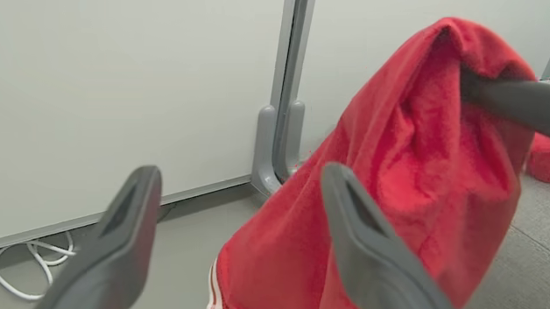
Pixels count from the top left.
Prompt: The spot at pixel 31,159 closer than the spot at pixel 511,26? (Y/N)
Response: Y

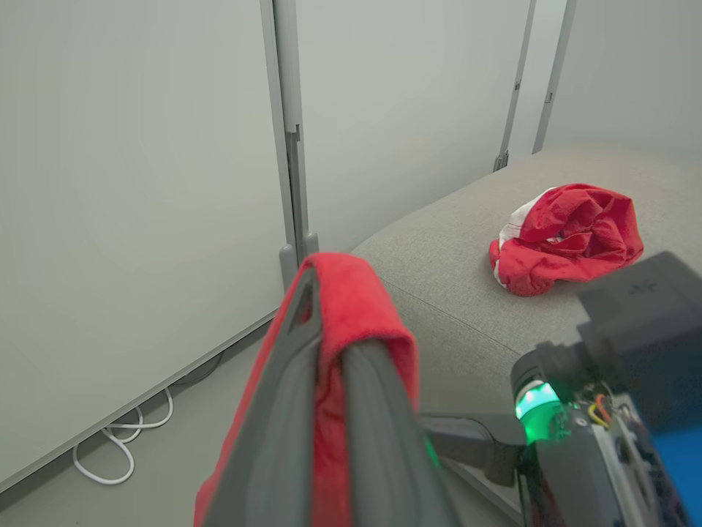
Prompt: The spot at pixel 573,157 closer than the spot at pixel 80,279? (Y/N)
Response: N

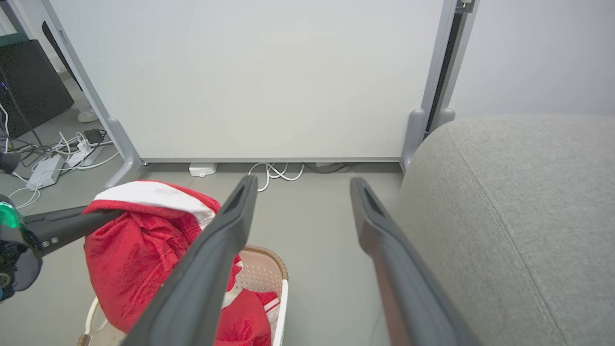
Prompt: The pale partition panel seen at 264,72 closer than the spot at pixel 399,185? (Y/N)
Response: Y

